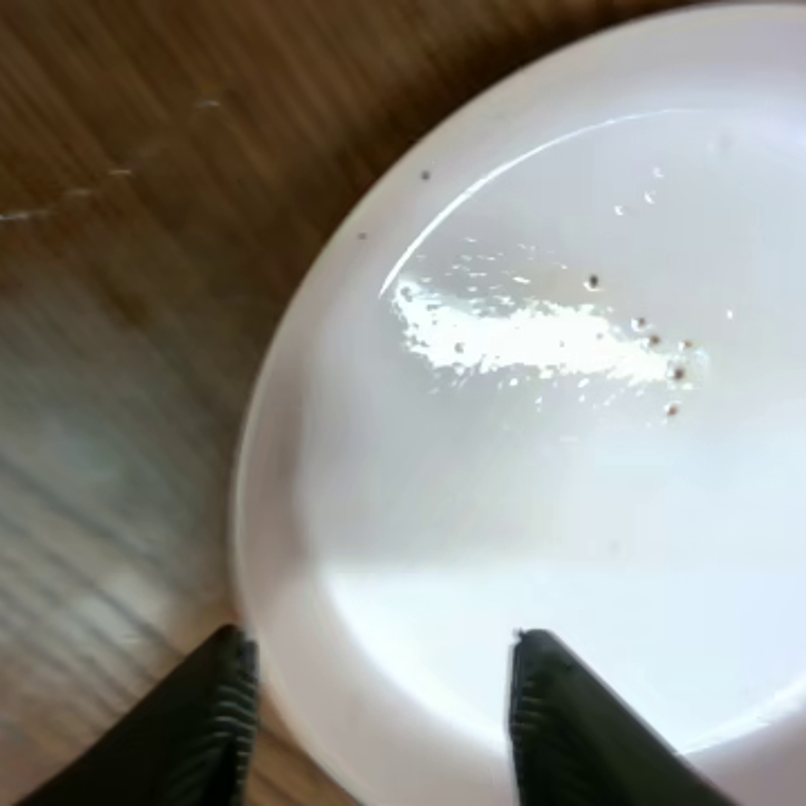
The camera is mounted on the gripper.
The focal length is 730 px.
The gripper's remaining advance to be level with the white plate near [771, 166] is 3.1 in.
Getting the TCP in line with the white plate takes 3.1 in right and 2.0 in up.
